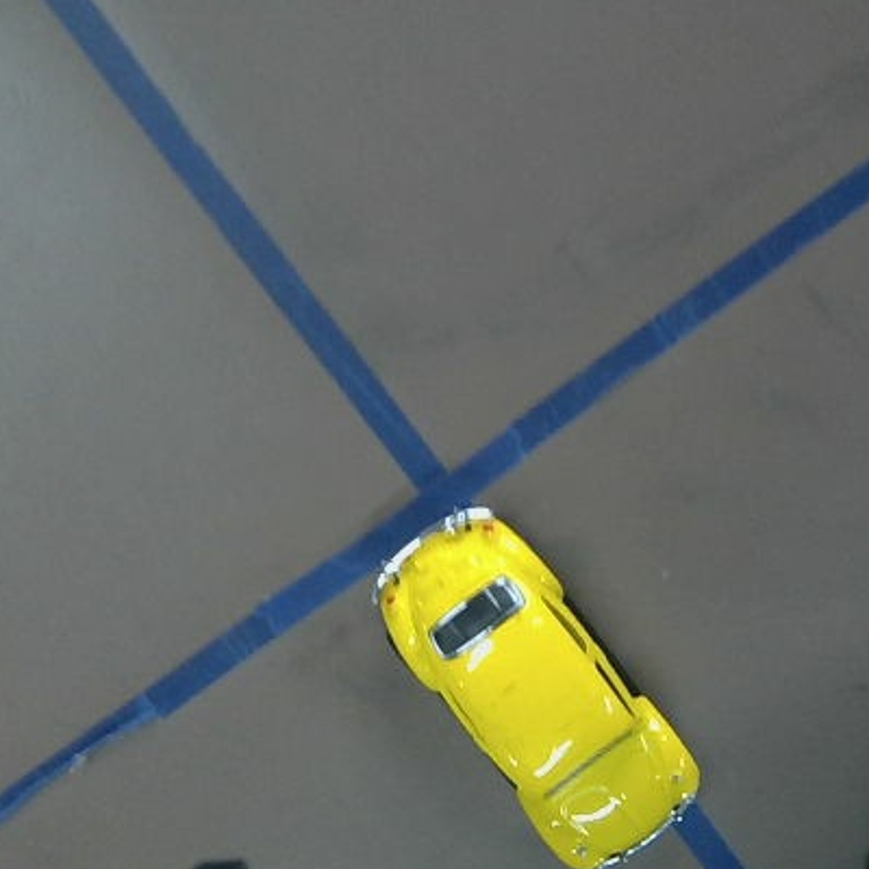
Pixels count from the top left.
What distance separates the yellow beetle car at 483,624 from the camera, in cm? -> ~26.1 centimeters
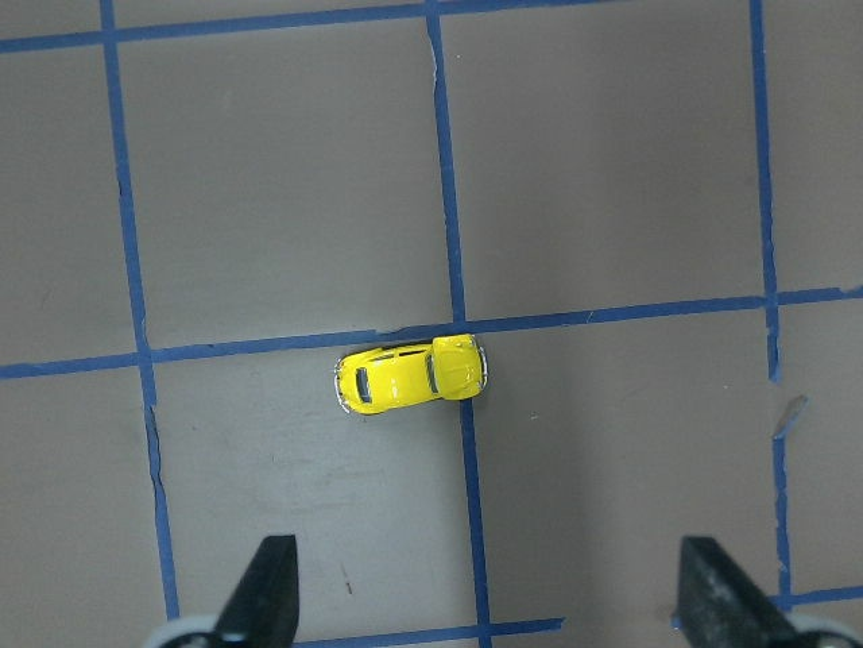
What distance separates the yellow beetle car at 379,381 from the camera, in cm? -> ~43.8 centimeters
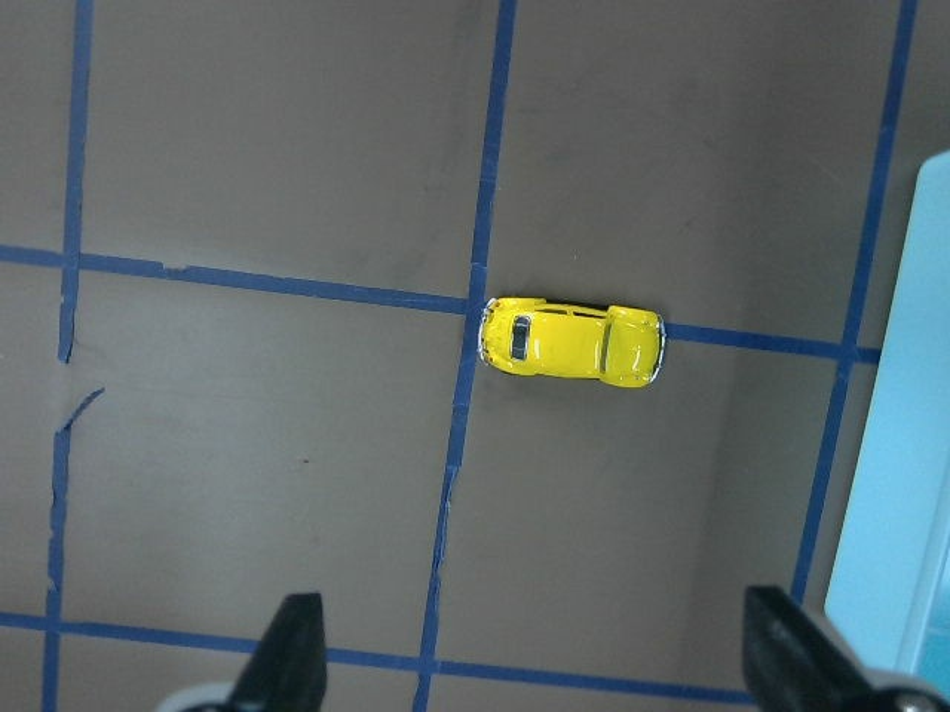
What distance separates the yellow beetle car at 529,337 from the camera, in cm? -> ~39.7 centimeters
